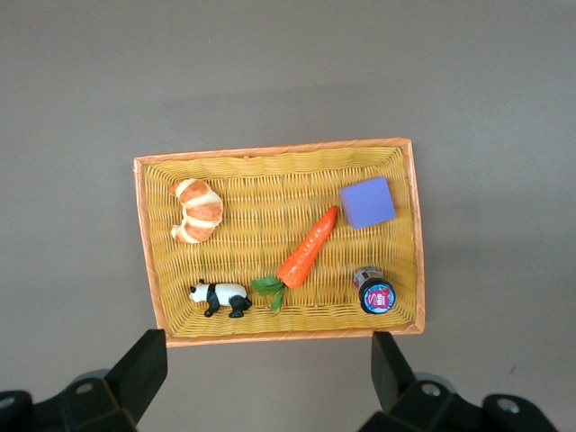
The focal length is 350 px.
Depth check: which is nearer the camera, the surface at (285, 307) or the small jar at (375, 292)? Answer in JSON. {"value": "small jar at (375, 292)"}
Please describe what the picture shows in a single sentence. The picture shows a top-down view of a rectangular wicker basket holding several small objects, including a carrot and a croissant, on a plain grey surface, with a black gripper at the bottom edge.
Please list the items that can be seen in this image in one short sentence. A wicker basket, a croissant, a carrot, a toy panda, a purple block, a small jar and black gripper fingers are in view.
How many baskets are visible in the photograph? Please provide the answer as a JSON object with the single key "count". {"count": 1}
